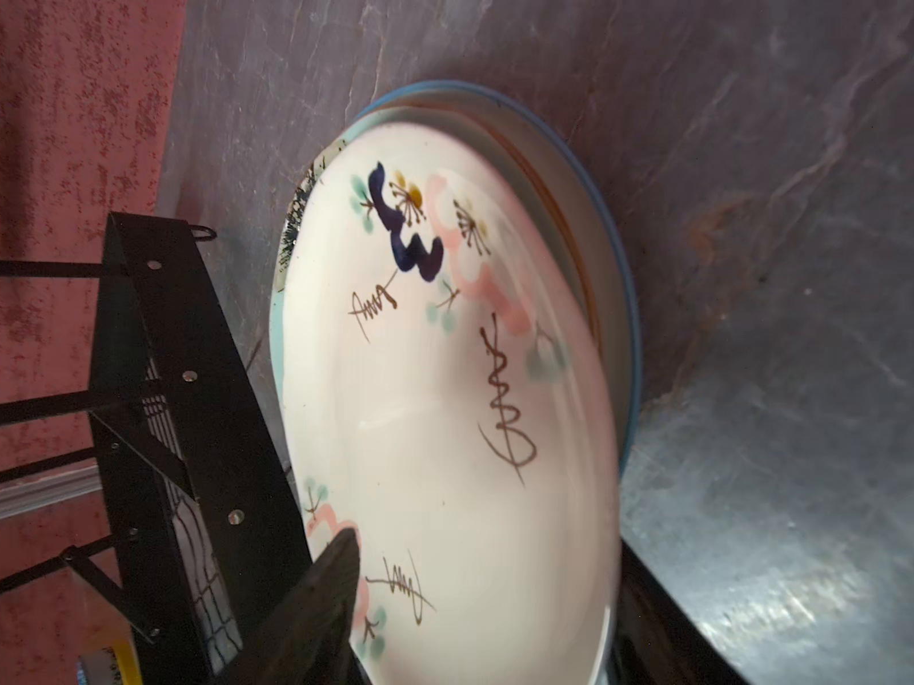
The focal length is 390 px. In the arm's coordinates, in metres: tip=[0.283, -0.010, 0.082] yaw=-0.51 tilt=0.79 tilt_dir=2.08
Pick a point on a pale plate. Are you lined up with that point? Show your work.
Pale plate: at (448, 417)
Spot straight below the gripper: (516, 513)
Gap right in the picture ≈ -0.034 m
Gap up in the picture ≈ 0.019 m
Picture right, in the arm's axes = (cos(yaw), sin(yaw)) = (cos(-0.51), sin(-0.51)) = (0.873, -0.488)
Picture up, in the arm's axes = (-sin(yaw), cos(yaw)) = (0.488, 0.873)
Move = gap right × picture right + gap up × picture up = -0.034 × (0.873, -0.488) + 0.019 × (0.488, 0.873) = (-0.020, 0.033) m
New position = tip + move = (0.283, -0.010) + (-0.020, 0.033) = (0.263, 0.023) m
Distance to move = √((-0.020)² + 0.033²) = 0.039 m
Lined up (within 0.02 m)? 0.039 ≥ 0.02, so no
